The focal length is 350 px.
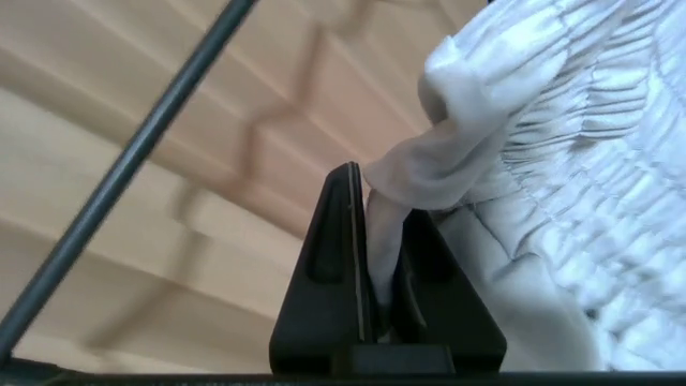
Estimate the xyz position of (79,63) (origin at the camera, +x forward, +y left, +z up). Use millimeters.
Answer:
(444, 329, 165)

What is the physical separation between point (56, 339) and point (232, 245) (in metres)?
0.250

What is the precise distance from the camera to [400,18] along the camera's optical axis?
2.246 ft

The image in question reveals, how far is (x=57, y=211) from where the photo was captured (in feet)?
1.549

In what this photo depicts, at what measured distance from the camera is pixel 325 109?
65.4cm

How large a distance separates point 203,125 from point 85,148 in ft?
0.541

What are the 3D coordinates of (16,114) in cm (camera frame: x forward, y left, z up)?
(35.9, 33.1, 8.1)

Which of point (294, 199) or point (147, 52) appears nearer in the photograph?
point (147, 52)

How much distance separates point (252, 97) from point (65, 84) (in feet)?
0.786

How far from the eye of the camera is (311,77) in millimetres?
612

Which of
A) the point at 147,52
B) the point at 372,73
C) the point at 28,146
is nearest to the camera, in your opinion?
the point at 28,146

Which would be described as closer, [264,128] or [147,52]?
[147,52]

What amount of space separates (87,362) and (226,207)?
28.8 cm

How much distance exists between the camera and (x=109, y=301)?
51.4 centimetres

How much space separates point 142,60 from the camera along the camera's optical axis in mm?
451

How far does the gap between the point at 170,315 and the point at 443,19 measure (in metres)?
0.764

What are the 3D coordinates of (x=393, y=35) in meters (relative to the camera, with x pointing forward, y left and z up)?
(0.694, -0.112, 0.314)

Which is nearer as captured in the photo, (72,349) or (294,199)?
(72,349)

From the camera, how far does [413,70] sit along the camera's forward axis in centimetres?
74.8

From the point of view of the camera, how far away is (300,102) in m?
0.632

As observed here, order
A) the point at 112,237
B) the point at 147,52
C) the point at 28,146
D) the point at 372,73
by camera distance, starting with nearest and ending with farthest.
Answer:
the point at 28,146 → the point at 147,52 → the point at 112,237 → the point at 372,73

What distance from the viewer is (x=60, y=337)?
45.9 centimetres

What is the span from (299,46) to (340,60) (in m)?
0.075
